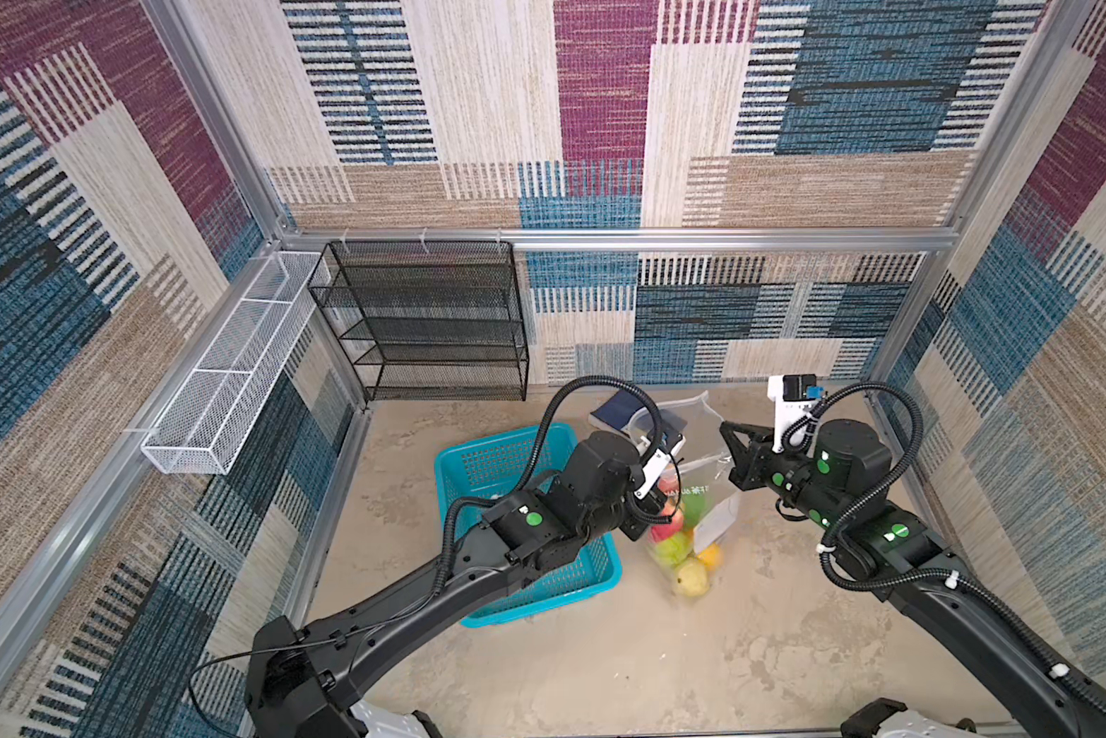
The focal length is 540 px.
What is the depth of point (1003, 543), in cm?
88.0
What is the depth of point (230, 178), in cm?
84.2
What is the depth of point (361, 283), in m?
1.037
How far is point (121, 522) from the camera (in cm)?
64.3
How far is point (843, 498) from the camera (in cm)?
54.9
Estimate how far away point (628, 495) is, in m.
0.630
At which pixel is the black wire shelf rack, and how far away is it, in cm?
(444, 319), 111.7 cm
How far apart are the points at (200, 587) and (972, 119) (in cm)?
135.3
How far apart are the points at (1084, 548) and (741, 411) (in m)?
0.609
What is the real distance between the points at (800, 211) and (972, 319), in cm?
35.3
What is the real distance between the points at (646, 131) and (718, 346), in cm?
48.8
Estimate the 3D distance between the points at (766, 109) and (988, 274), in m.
0.464
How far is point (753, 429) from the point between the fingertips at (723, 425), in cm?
7.2
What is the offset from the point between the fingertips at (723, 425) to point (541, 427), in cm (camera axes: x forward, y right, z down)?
-13.3, -23.3, 0.5
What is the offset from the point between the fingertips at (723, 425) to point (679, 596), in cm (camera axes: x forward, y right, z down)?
13.3, -3.9, 26.9
